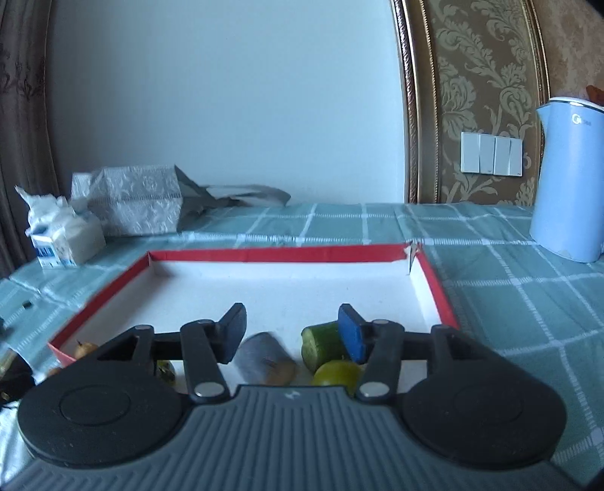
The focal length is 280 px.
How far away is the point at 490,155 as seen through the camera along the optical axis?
1.578 feet

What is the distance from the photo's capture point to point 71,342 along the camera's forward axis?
18.3 centimetres

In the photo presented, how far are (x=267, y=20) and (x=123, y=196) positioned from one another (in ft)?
1.726

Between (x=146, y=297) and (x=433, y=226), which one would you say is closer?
(x=146, y=297)

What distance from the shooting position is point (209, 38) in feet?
1.889

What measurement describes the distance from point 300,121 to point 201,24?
1.313 ft

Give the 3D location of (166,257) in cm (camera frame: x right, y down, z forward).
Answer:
(-15.2, 2.1, 32.0)

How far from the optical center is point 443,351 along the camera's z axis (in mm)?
68

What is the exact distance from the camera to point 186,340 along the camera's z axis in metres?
0.080

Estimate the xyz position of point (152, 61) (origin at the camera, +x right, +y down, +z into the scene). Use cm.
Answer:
(-40.3, -51.8, 62.2)

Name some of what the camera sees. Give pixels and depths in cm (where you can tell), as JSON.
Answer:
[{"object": "green tomato", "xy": [336, 372], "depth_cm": 14.3}, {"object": "red box", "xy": [241, 255], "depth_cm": 30.4}, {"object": "grey-purple chunk", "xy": [264, 357]}, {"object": "blue kettle", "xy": [566, 177]}]

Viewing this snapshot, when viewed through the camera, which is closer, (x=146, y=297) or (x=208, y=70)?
(x=146, y=297)

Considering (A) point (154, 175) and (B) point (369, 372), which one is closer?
(B) point (369, 372)

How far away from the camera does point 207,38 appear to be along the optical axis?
1.892ft

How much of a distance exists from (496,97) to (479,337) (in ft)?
1.814

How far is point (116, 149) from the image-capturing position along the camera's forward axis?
2.457ft

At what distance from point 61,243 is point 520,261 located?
67.1 centimetres

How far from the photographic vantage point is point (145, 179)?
0.436m
